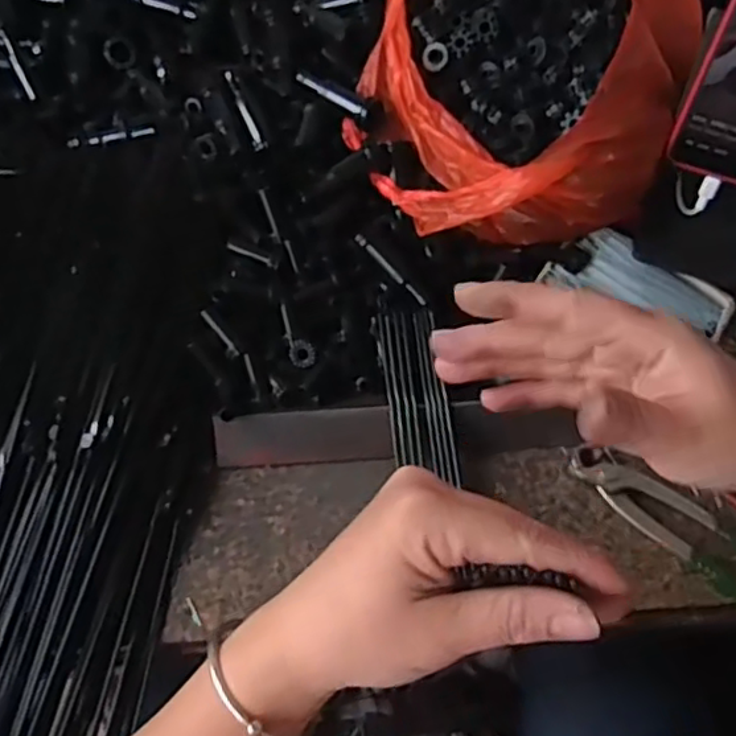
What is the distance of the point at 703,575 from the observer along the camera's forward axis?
1.518ft

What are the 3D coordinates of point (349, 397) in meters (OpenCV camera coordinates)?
(-0.012, 0.019, 0.507)

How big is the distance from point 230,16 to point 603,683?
2.067 feet

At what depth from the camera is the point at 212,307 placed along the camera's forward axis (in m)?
0.49

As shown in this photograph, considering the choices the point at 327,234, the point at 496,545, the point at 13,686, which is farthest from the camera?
the point at 327,234

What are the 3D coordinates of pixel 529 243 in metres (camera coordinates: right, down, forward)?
(0.116, -0.089, 0.535)

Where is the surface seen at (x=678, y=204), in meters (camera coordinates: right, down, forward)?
(0.229, -0.121, 0.543)

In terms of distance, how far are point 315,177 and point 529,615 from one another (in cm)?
38.0

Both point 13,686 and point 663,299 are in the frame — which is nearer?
point 13,686

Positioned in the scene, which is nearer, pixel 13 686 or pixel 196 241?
pixel 13 686

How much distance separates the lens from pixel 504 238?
0.54 metres

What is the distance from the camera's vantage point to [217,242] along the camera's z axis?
0.52 metres

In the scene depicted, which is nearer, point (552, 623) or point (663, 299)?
point (552, 623)

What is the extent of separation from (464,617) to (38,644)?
277mm

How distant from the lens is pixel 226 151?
20.79 inches

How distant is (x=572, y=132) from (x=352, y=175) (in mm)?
151

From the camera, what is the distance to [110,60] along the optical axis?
24.60 inches

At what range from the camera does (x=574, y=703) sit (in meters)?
0.61

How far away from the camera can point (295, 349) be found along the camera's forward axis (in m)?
0.51

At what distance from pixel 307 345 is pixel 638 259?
250mm

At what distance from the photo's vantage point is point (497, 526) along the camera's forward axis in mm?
252

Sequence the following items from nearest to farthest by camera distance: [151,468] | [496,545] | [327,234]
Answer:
1. [496,545]
2. [151,468]
3. [327,234]

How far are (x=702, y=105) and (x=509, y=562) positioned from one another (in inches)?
14.76
